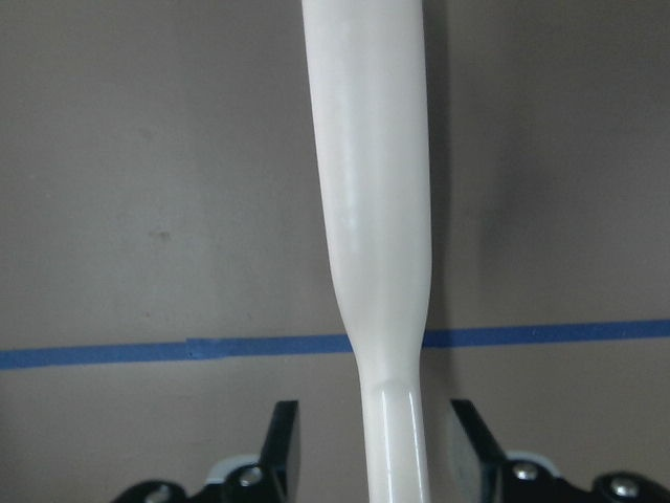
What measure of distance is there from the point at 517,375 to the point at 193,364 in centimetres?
16.6

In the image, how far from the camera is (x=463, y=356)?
0.810ft

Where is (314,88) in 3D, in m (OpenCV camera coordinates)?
(-0.009, -0.054, 0.163)

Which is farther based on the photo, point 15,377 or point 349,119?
point 15,377

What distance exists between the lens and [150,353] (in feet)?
0.79

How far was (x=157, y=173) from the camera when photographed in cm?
21.9

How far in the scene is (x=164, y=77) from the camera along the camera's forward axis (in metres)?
0.21

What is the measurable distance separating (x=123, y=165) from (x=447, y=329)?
0.565ft

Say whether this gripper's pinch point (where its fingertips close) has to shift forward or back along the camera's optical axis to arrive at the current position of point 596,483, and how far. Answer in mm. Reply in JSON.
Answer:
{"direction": "back", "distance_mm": 54}

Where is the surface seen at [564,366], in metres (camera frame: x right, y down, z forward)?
(0.116, 0.061, 0.251)

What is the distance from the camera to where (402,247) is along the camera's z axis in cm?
17.1

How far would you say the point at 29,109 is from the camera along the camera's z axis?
21.0 cm

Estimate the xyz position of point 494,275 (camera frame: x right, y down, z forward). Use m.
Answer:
(0.075, 0.013, 0.236)

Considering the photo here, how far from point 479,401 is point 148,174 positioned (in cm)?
20.0

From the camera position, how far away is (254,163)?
219 millimetres

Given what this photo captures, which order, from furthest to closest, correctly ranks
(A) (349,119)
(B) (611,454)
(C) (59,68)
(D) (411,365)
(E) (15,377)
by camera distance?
(B) (611,454), (E) (15,377), (C) (59,68), (D) (411,365), (A) (349,119)

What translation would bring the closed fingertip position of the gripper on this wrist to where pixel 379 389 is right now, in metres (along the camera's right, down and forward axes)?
(0.003, -0.007, 0.021)

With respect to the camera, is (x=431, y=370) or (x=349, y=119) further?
(x=431, y=370)

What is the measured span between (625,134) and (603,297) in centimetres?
7.9

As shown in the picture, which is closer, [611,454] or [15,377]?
[15,377]

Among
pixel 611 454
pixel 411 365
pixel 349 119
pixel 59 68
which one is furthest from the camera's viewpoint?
pixel 611 454

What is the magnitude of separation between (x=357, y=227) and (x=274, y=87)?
83 millimetres

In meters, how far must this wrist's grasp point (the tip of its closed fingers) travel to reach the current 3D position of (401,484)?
0.04

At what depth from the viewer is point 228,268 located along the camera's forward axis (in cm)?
23.1

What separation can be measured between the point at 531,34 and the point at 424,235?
10.8cm

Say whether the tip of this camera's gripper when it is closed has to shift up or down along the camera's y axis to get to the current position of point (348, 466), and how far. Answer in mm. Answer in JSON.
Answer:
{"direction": "down", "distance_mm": 58}

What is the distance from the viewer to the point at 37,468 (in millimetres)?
256
